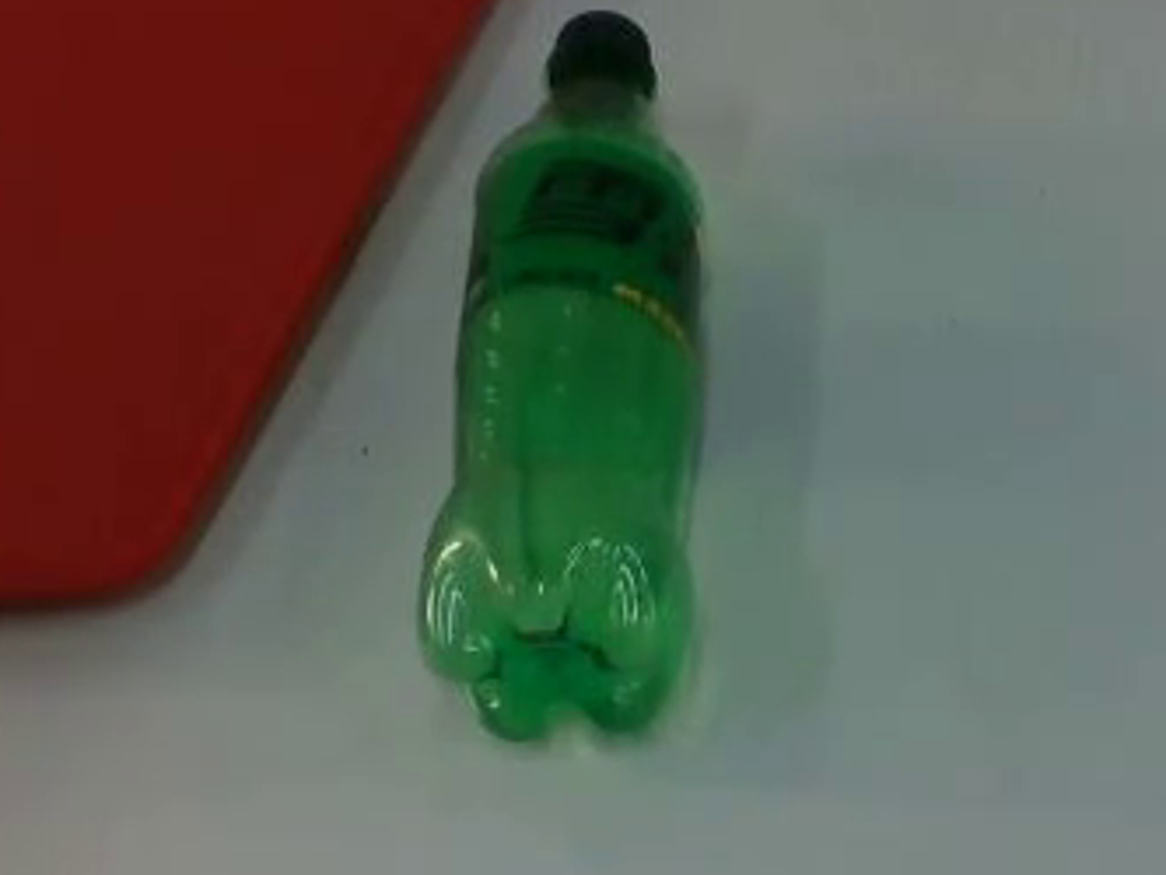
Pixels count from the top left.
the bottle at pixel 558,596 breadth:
5.9 centimetres
